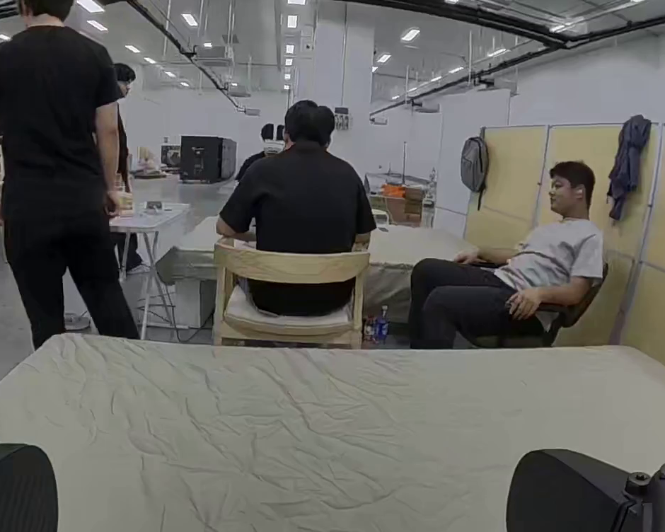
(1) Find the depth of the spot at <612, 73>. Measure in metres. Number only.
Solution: 5.300
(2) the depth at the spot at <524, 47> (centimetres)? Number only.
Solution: 703.9
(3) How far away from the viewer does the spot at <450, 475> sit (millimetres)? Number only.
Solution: 671
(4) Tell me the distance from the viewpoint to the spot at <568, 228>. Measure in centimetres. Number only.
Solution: 159.6
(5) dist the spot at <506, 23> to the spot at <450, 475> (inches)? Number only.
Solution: 285.5
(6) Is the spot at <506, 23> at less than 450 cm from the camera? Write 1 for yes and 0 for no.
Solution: 0
